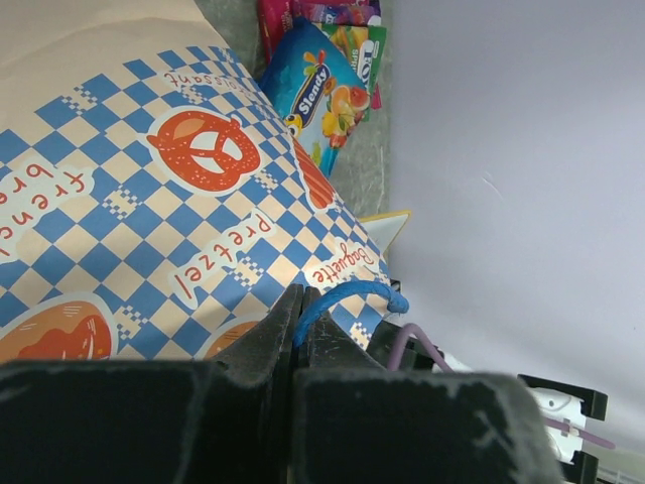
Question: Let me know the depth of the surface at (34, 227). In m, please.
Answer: The surface at (34, 227) is at a depth of 0.167 metres.

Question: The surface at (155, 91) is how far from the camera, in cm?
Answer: Relative to the camera, the surface at (155, 91) sits at a depth of 21.8 centimetres.

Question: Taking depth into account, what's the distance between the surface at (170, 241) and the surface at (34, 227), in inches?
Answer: The surface at (170, 241) and the surface at (34, 227) sit about 2.2 inches from each other.

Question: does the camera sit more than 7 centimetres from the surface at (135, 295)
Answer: yes

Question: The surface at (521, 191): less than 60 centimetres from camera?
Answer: no

